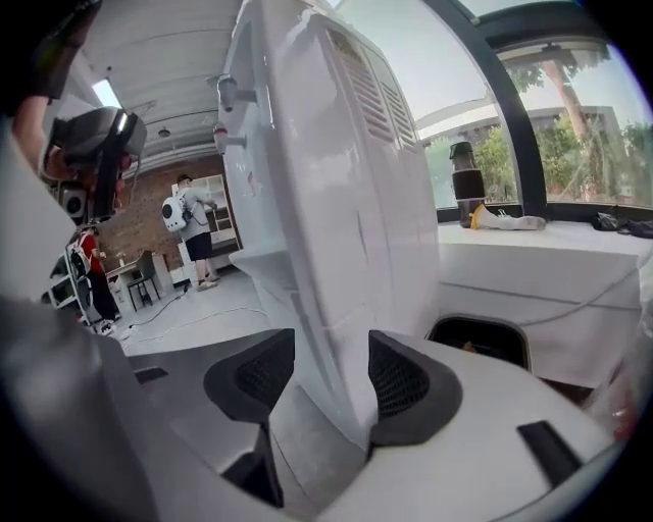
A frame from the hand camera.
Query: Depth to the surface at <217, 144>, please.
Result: 0.198 m
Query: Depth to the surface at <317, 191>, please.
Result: 0.094 m
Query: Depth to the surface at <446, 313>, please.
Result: 0.291 m
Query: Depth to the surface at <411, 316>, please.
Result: 0.189 m
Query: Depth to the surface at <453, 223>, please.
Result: 0.431 m
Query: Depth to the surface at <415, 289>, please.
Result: 0.190 m
